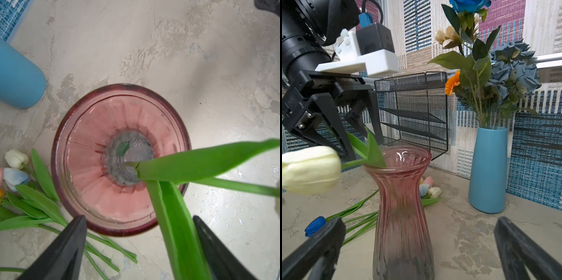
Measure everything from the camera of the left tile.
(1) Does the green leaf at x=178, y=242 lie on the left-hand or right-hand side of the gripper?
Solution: right
